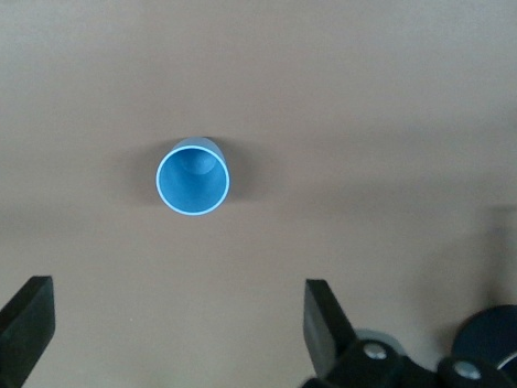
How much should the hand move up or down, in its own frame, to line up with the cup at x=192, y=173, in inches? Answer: down by 1.5
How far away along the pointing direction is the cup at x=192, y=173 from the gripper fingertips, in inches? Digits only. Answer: 15.4
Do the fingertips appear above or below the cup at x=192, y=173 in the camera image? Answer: below
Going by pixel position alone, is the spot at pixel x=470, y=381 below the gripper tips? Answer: yes
